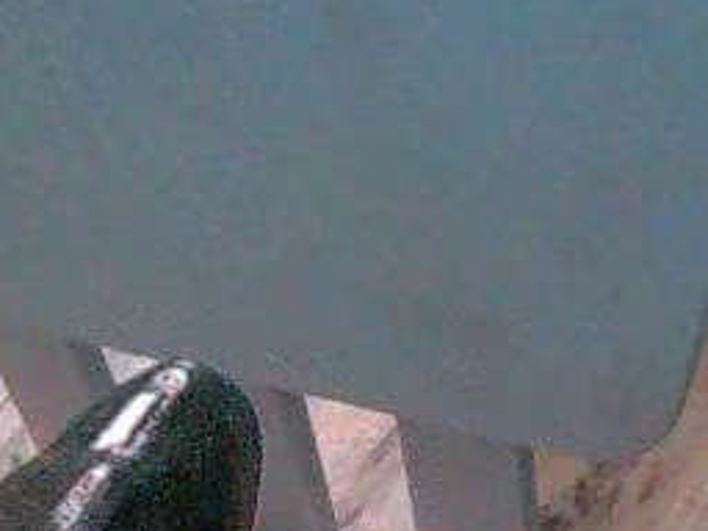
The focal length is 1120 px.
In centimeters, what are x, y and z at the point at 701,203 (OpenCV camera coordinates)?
(7.8, -1.4, 24.6)

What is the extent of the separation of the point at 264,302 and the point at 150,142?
0.190ft

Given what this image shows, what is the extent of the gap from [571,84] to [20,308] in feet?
0.781

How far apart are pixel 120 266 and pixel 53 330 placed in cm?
5.8

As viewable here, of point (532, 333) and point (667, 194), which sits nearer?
point (667, 194)

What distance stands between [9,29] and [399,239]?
115mm

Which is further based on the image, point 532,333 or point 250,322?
point 250,322

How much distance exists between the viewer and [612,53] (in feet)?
0.767

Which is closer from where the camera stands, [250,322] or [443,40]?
[443,40]

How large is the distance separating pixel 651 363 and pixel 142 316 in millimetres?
171

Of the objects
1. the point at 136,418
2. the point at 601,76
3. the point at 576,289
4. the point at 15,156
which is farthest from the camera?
the point at 15,156

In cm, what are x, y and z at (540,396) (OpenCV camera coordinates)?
(5.3, 3.7, 31.6)

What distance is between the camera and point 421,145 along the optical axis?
275mm

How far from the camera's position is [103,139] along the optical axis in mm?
329

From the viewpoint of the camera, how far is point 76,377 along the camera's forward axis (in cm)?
44.8

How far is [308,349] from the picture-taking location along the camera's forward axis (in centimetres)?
35.2

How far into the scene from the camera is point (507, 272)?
0.949 ft

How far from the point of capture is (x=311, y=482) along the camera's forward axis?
434 millimetres

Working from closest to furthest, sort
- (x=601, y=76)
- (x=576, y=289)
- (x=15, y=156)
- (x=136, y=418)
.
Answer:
(x=136, y=418)
(x=601, y=76)
(x=576, y=289)
(x=15, y=156)

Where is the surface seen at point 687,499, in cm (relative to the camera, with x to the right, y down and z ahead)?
(25.0, 17.6, 81.7)

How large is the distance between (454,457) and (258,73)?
14.8 cm

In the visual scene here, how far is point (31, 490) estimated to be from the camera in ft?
0.257

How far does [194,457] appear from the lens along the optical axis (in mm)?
90
